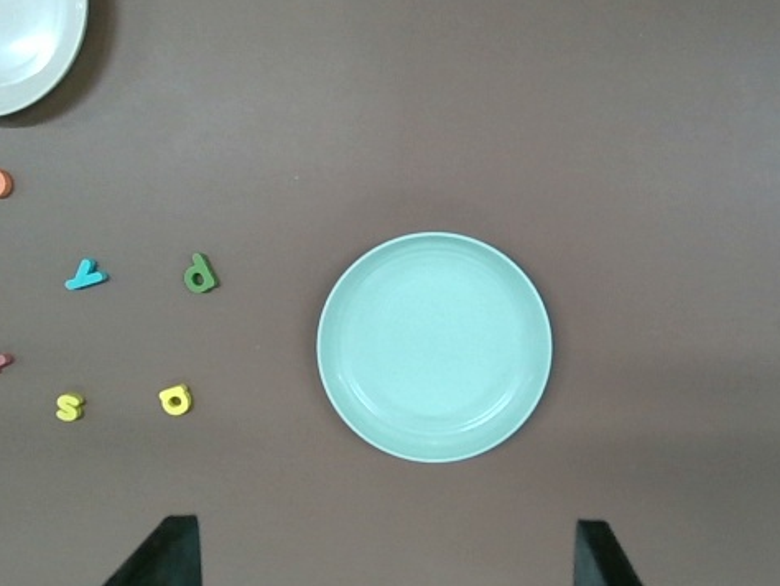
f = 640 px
(1) How far to the side of the end effector does the green plate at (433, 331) lie (millimeters)? Number only. Use signs: + is right.
Solution: +13
(2) how far ahead of the gripper tips is the green plate along its axis
Answer in millimeters. Number only.
Solution: 394
